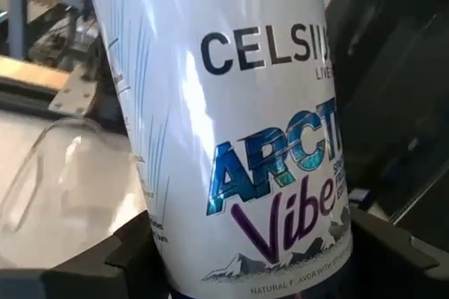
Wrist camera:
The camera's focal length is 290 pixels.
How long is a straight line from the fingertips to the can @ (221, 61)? Roughly 6.6 centimetres.
